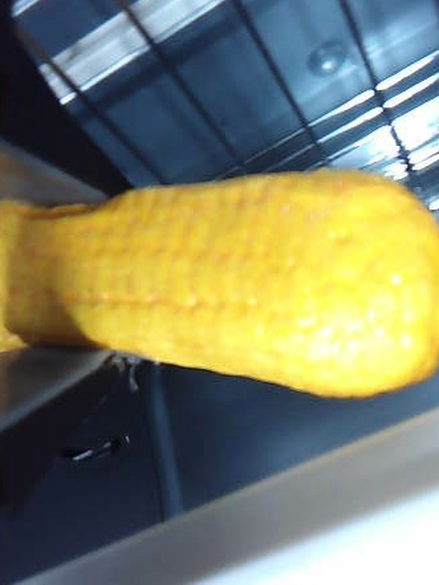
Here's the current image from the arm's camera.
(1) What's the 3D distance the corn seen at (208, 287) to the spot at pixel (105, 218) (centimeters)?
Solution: 2.6 centimeters.
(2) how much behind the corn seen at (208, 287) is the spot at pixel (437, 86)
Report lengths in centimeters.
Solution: 17.4 centimeters.
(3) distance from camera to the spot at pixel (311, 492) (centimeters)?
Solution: 11.2 centimeters.
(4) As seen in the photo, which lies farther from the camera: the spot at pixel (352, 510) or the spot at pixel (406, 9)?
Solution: The spot at pixel (406, 9).
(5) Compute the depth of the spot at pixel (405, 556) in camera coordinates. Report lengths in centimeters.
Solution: 11.1 centimeters.
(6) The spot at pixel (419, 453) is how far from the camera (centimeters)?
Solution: 10.7 centimeters.
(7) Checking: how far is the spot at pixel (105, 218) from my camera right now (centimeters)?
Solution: 10.8 centimeters.
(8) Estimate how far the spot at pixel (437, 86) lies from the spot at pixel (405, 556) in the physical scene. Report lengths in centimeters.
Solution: 22.3 centimeters.
